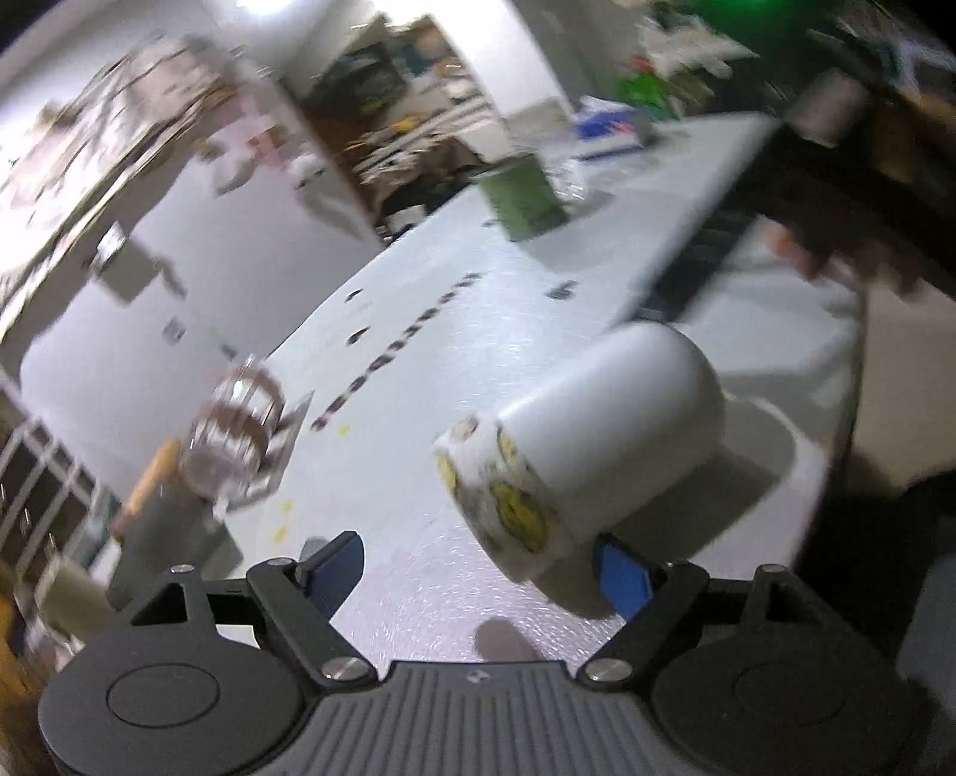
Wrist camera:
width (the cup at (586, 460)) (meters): 0.052
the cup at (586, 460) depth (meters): 0.130
